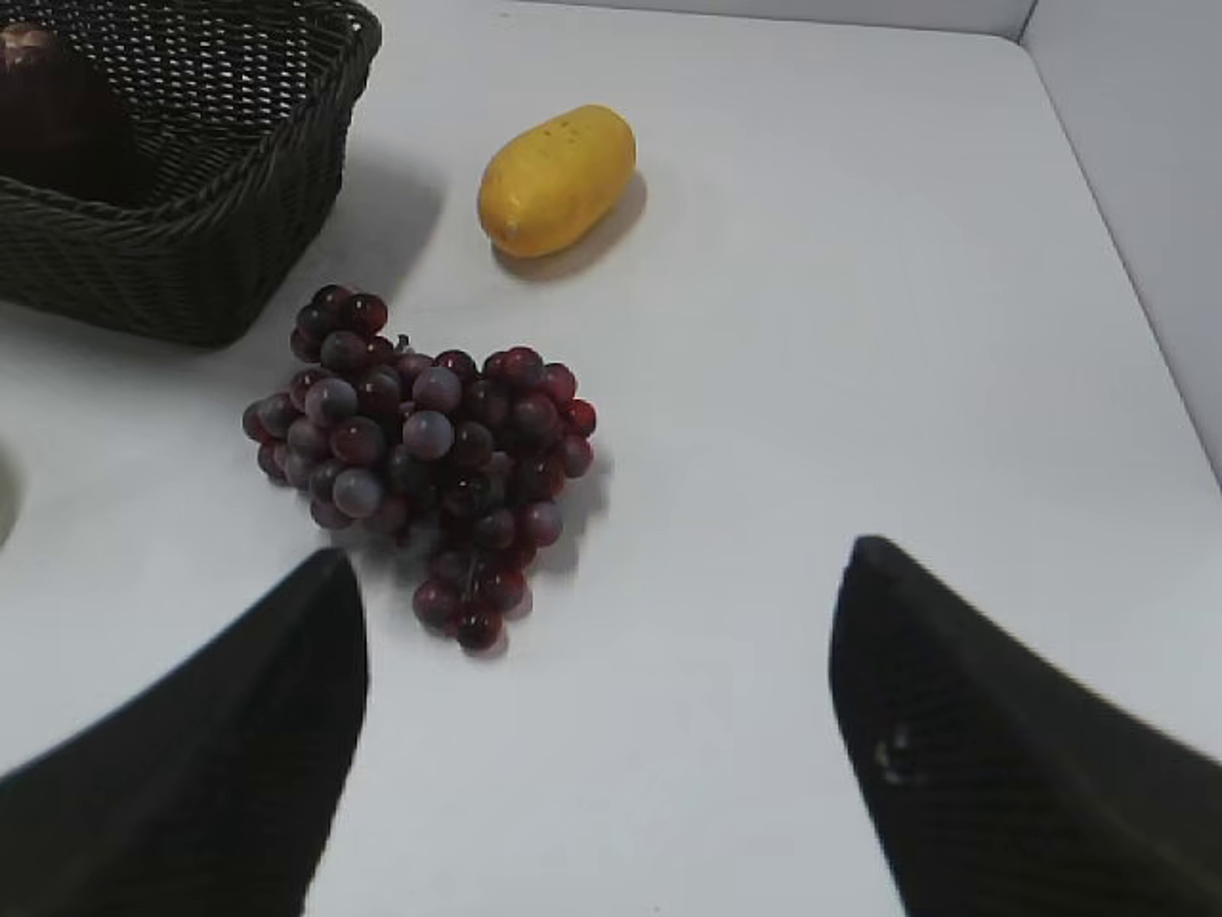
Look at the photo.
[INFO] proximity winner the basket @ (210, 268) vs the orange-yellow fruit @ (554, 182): basket
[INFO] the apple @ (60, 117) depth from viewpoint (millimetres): 440
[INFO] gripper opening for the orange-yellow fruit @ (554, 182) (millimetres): 63
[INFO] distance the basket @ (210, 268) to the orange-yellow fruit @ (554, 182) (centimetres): 17.1
